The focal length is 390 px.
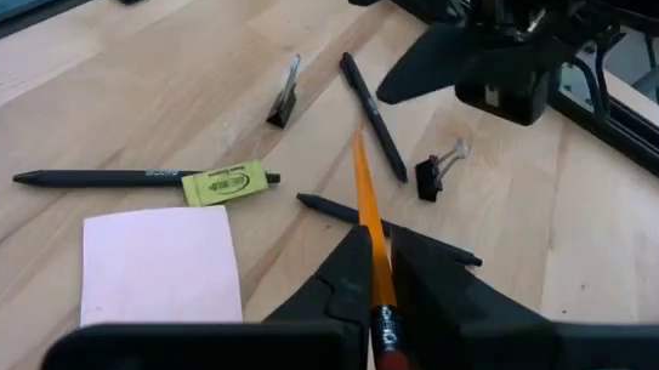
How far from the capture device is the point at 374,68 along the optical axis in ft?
1.237

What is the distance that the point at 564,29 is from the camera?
0.621 feet

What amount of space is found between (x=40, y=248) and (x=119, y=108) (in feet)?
0.332

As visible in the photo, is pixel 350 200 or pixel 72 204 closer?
pixel 72 204

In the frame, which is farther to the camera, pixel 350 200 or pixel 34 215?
pixel 350 200

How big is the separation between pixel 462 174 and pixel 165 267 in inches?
9.69

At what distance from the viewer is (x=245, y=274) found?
0.232 meters

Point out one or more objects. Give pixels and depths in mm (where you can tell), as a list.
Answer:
- binder clip (438, 168): 310 mm
- pencil (367, 203)

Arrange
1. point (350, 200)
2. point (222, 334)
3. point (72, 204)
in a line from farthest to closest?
point (350, 200) > point (72, 204) > point (222, 334)

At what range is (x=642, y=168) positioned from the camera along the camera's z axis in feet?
1.480

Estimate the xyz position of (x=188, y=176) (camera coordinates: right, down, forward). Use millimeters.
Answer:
(-86, -5, 243)

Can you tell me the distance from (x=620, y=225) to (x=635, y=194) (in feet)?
0.211

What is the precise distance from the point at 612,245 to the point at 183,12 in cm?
43.7

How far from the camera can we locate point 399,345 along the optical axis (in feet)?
0.248

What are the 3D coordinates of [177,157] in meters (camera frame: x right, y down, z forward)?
(-0.099, -0.018, 0.258)

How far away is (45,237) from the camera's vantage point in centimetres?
20.8

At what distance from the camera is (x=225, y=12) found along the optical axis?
0.347m

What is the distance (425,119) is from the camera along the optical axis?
0.361m
